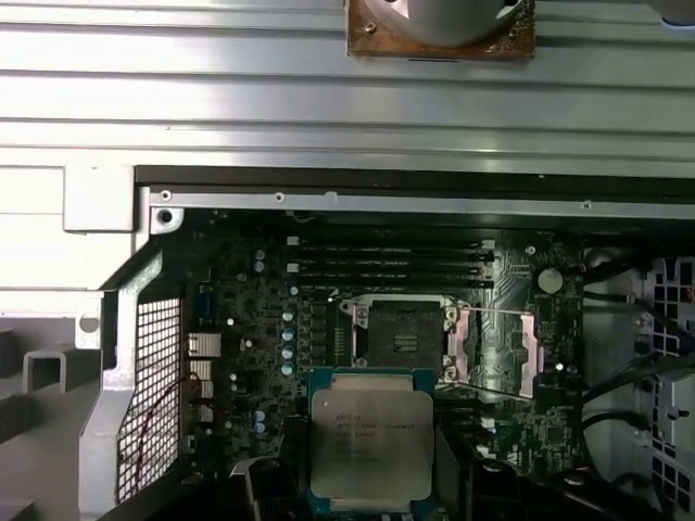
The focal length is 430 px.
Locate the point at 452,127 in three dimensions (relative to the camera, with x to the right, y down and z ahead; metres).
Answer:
(0.091, -0.117, 0.367)

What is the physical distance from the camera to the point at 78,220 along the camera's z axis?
0.19m

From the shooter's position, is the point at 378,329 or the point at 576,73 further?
the point at 576,73

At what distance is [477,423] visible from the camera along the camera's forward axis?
334mm

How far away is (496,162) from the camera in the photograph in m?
0.37

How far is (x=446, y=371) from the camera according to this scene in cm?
33.5

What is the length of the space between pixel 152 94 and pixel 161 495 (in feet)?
1.15

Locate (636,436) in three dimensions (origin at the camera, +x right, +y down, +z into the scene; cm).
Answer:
(24.3, 14.3, 35.5)

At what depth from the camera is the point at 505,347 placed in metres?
0.33

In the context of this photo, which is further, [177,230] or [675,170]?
[675,170]

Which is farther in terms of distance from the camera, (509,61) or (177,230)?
(509,61)

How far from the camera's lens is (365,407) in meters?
0.15

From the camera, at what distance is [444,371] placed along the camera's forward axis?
0.34m

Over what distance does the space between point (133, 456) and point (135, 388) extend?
4.0cm

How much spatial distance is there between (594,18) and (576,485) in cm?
41.1

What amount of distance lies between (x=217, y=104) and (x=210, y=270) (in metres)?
0.14

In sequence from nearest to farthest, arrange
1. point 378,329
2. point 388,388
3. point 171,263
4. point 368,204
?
point 388,388
point 368,204
point 171,263
point 378,329

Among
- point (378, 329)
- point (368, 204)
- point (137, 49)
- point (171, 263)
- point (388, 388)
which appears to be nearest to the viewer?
point (388, 388)

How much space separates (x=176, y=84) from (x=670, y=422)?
17.18 inches

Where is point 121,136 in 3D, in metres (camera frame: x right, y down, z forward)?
(-0.188, -0.108, 0.359)

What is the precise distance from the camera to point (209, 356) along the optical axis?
0.31m

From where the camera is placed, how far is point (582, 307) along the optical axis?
0.34m

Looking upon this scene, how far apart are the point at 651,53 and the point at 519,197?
30.1 cm
